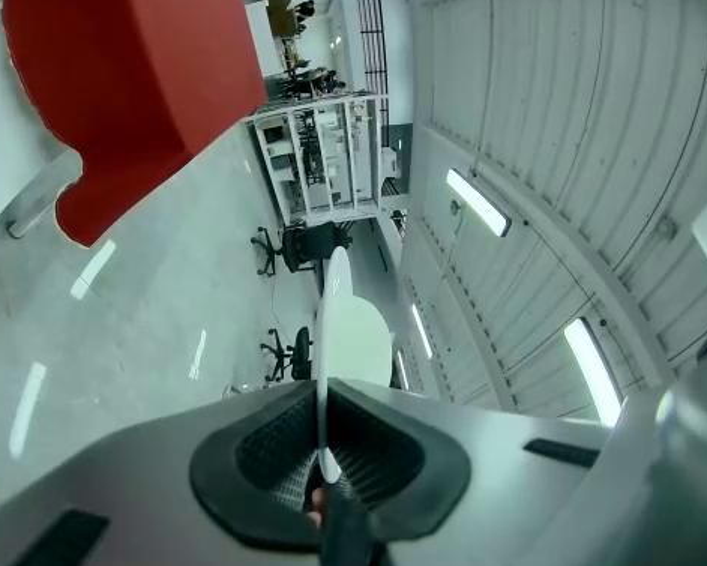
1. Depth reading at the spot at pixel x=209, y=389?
45.5in
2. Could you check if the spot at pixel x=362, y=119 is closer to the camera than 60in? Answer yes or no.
no
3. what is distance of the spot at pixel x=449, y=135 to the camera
102.9in
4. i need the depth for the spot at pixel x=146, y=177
8.6in
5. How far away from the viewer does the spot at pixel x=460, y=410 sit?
2.9in
